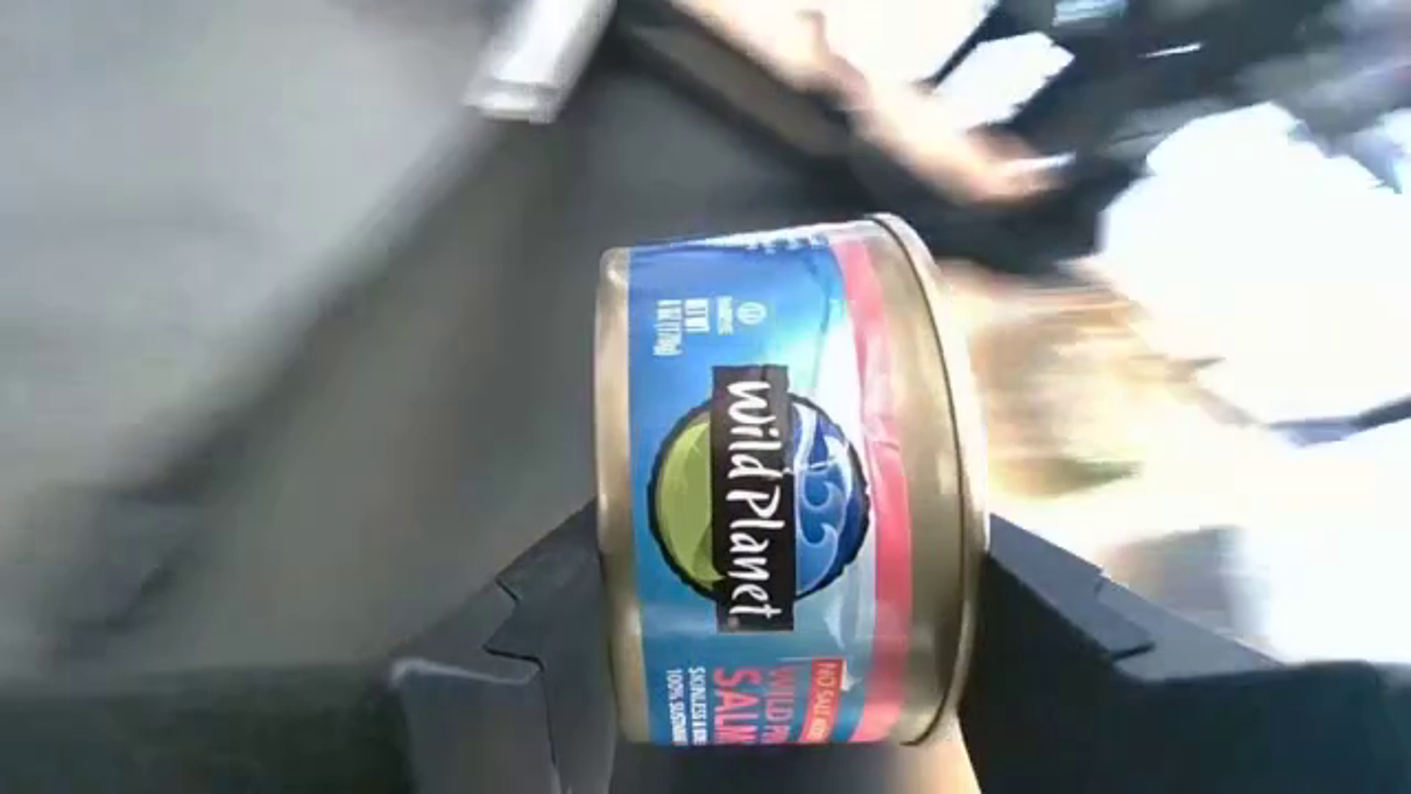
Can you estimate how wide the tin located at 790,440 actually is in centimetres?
~4.4 centimetres
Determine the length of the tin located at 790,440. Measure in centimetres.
~6.6 centimetres
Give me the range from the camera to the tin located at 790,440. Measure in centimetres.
~7.9 centimetres
